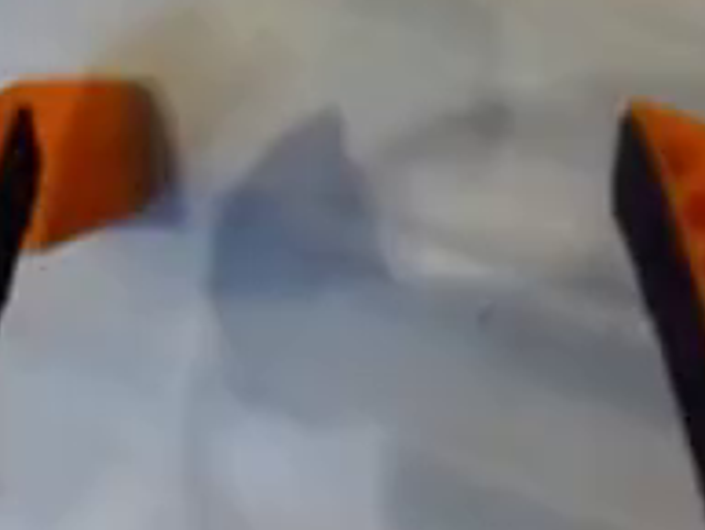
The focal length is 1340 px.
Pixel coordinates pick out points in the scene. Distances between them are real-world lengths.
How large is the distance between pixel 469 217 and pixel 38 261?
4.71 inches

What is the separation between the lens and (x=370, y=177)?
36.0 cm

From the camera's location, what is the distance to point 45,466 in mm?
378

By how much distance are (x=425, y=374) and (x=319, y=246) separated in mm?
44

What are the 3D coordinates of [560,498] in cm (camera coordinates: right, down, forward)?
(5.5, 6.1, 36.6)

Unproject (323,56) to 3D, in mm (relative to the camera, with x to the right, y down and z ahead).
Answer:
(-8, -56, 358)

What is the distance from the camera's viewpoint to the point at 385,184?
0.360 m

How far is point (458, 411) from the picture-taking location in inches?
14.39

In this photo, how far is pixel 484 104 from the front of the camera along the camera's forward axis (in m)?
0.355

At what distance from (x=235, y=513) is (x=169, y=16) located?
0.451ft

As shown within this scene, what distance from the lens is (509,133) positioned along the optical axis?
355 mm

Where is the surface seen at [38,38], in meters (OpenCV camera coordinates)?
(-0.087, -0.063, 0.364)

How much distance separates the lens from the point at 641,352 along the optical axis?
0.359 metres

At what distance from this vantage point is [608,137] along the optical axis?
353mm

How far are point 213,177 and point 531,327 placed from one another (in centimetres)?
9.4

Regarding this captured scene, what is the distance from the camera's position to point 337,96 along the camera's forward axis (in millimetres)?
358
